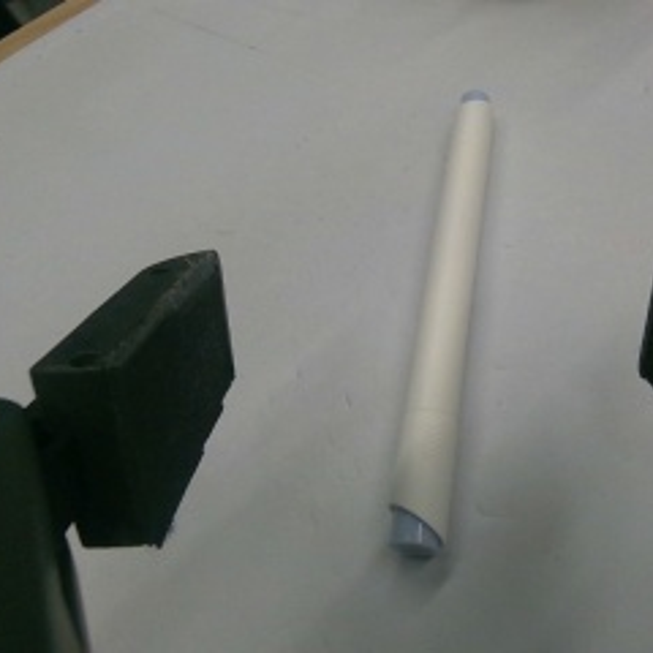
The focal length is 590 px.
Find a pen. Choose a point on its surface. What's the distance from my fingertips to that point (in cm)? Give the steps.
Where the fingertips would meet: at (434, 301), depth ≈ 10.8 cm
Pen: at (444, 327), depth ≈ 15.1 cm
Ahead = object depth - fingertip depth = 15.1 - 10.8 = 4.3 cm
Right of the fingertips ≈ 0.5 cm
Down from the fingertips ≈ 0.5 cm
Straight-line distance = √(ahead² + right² + down²) = √(4.3² + 0.5² + 0.5²) = 4.4 cm
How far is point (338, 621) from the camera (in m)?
0.12
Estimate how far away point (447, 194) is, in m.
0.18
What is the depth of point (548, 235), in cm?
16.9
